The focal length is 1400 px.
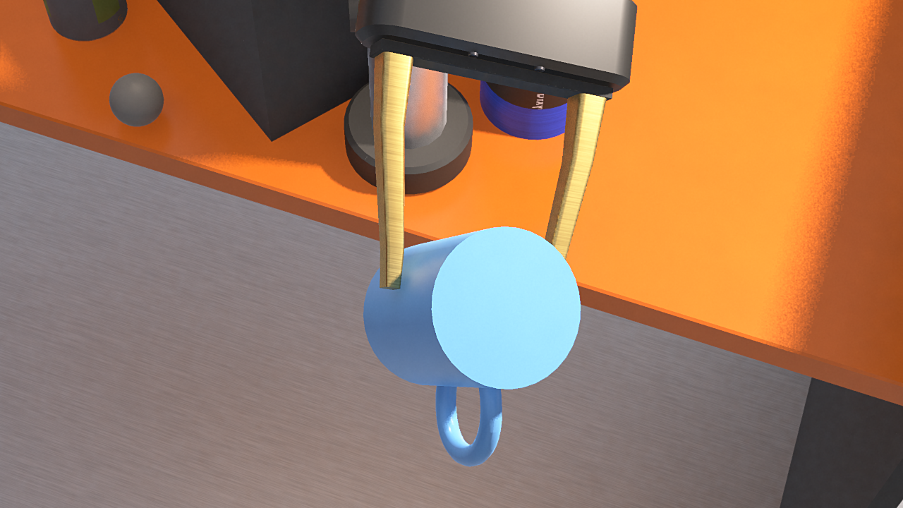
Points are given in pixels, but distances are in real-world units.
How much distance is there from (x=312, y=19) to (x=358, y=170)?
127mm

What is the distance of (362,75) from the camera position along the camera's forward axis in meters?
1.144

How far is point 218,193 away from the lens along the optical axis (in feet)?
6.705

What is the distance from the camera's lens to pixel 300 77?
3.590 feet

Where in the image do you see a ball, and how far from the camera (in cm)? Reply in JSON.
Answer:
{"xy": [136, 99], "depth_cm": 110.5}

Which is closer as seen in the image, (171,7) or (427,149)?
(427,149)

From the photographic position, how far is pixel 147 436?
1837 mm

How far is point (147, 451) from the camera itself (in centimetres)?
182.6

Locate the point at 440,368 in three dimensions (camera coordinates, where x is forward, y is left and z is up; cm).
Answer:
(61.8, 0.5, -5.0)

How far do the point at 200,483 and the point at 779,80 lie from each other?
3.185ft

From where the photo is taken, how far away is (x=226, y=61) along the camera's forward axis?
1.123 meters

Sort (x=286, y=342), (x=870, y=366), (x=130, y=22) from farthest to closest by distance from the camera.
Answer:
1. (x=286, y=342)
2. (x=130, y=22)
3. (x=870, y=366)

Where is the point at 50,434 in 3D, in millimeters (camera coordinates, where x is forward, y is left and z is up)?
(1835, 524, -237)

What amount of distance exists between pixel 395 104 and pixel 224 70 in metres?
0.534

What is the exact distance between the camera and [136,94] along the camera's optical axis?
1.105 metres

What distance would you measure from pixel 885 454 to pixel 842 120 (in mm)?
281

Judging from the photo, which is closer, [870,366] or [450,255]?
[450,255]

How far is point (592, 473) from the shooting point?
5.977 ft
